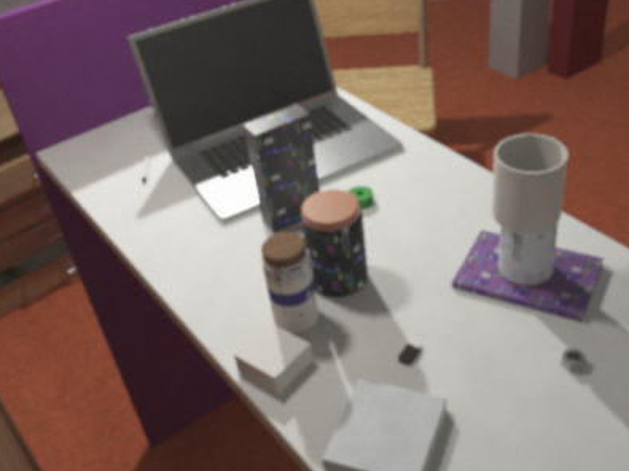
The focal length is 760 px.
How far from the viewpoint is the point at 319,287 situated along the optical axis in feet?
3.518

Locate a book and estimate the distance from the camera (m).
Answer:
(545, 296), 1.016 m

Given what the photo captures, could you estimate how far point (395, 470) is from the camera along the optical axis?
0.828 metres

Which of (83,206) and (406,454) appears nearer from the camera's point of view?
(406,454)

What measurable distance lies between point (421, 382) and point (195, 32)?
0.772 meters

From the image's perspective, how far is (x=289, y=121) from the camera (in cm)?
111.5

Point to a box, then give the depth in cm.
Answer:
(386,436), 86.3 cm

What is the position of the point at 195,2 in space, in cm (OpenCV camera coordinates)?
(-23.8, -46.6, 153.4)

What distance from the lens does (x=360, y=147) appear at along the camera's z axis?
1.354 m

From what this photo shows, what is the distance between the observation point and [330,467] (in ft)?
2.802

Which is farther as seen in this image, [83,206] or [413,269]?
[83,206]

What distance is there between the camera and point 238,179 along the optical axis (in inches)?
51.92

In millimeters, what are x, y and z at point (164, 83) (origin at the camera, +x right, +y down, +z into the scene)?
(-266, -271, 1369)

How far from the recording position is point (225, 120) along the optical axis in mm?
1431

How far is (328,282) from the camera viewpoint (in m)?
1.055

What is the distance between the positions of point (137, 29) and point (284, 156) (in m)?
0.537

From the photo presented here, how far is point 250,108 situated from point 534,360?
2.454 ft

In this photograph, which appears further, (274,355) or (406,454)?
(274,355)

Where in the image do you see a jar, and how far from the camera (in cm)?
(289,282), 97.0 cm

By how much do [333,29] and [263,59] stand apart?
46.76 inches
